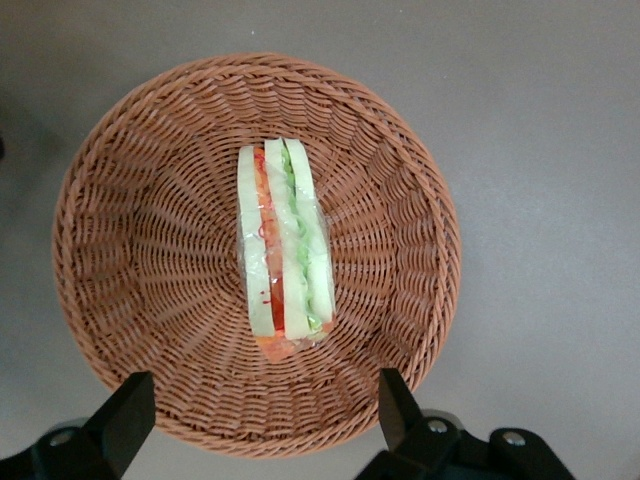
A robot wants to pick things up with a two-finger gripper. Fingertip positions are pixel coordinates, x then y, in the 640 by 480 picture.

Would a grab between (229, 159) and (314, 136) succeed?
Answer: No

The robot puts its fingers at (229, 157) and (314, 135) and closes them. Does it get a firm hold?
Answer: No

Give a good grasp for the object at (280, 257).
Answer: [[239, 281], [342, 255]]

